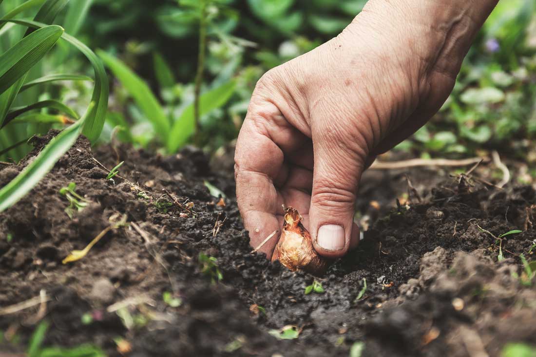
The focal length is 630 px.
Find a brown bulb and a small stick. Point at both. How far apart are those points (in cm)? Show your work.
Brown bulb: pixel (298, 246), depth ≈ 29.6 cm
Small stick: pixel (423, 163), depth ≈ 43.5 cm
Difference in the image plane ≈ 10.2 cm
Depth difference = 43.5 - 29.6 = 13.9 cm
Straight-line distance = √(difference in the image plane² + depth difference²) = √(10.2² + 13.9²) = 17.2 cm
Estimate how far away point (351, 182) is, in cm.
29.5
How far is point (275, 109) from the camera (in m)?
0.323
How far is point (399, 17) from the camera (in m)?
0.293
